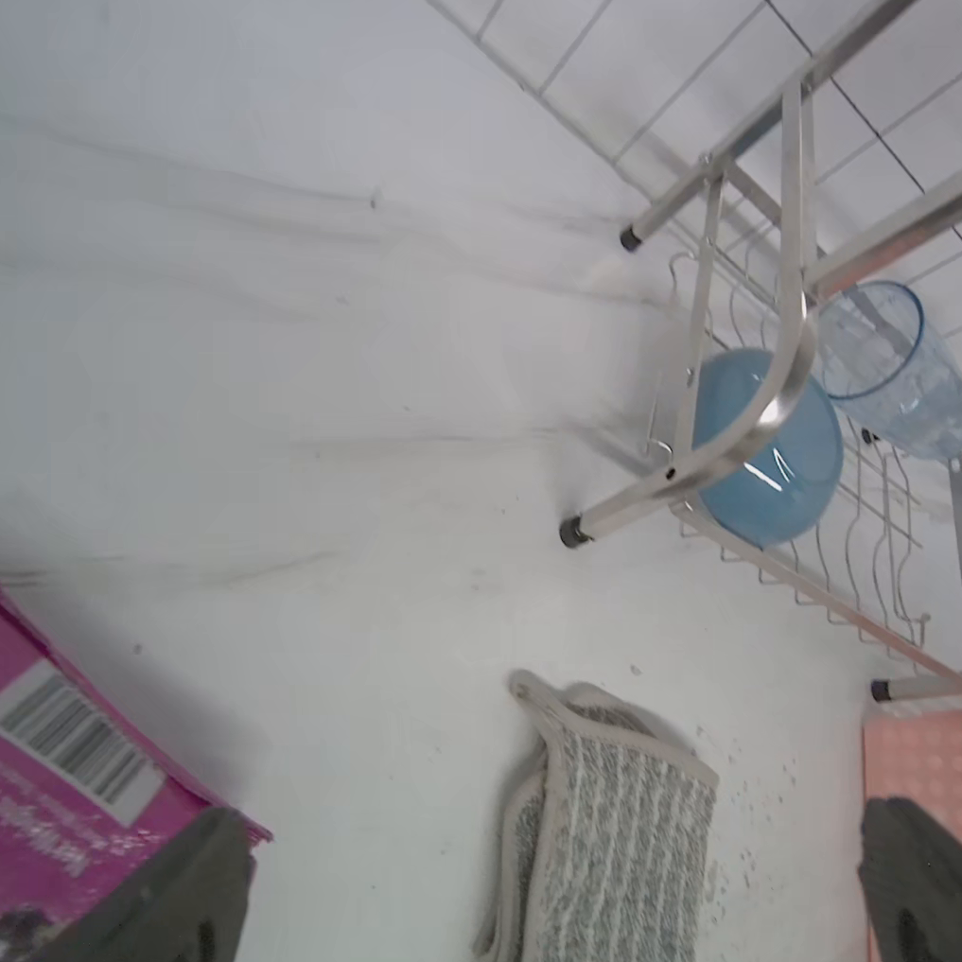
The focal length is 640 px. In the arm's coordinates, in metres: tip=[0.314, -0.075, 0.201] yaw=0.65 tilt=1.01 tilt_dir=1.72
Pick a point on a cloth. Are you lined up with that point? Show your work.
Cloth: pixel (604, 861)
Spot straight below the gripper: (208, 764)
Gap right in the picture ~ 0.190 m
Gap up in the picture ~ -0.047 m
Picture right, in the arm's axes = (cos(yaw), sin(yaw)) = (cos(0.65), sin(0.65)) = (0.796, 0.605)
Picture up, in the arm's axes = (-sin(yaw), cos(yaw)) = (-0.605, 0.796)
Move = gap right * picture right + gap up * picture up = 0.190 * (0.796, 0.605) + (-0.047) * (-0.605, 0.796) = (0.180, 0.078) m
Target = tip + move = (0.314, -0.075) + (0.180, 0.078) = (0.494, 0.003) m
Distance to move = sqrt(0.180**2 + 0.078**2) = 0.196 m
Lined up (within 0.02 m)? 0.196 >= 0.02, so no
